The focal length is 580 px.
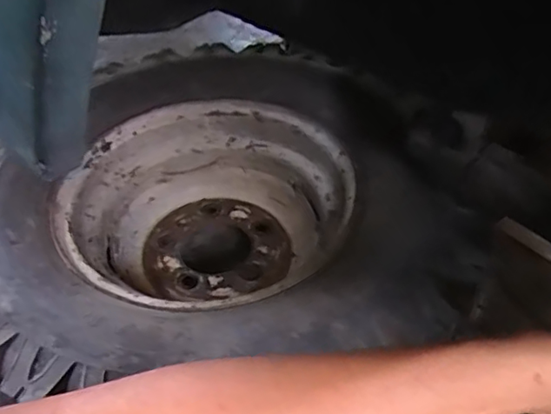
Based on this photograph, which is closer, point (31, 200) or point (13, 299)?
point (13, 299)

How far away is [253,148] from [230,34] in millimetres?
797

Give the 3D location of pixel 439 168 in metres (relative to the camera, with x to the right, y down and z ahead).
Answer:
(0.188, -0.042, 0.690)

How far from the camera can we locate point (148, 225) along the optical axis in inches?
39.74

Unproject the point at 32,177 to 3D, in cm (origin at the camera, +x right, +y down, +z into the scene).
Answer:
(-37.2, -4.3, 87.7)

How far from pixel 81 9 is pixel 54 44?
0.026m

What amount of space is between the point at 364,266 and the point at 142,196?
0.473m

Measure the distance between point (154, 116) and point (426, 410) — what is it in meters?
0.848

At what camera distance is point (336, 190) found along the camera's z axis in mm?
914

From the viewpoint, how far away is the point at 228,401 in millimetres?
257

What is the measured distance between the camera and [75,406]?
25.1 centimetres

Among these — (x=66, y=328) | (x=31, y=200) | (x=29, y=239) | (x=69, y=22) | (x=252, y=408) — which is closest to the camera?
(x=69, y=22)

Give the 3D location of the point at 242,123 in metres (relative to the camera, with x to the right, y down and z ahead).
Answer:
(-0.062, -0.145, 1.059)

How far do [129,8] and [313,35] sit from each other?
218 mm

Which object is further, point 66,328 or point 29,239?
point 29,239

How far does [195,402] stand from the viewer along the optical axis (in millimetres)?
255

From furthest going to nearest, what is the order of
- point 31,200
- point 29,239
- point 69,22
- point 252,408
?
point 31,200, point 29,239, point 252,408, point 69,22

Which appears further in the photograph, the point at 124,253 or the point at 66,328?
the point at 124,253

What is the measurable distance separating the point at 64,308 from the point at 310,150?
492 mm

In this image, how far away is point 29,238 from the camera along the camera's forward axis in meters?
0.769

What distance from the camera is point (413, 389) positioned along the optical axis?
0.918ft

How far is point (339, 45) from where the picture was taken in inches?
29.11

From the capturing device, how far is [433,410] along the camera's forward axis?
282 mm
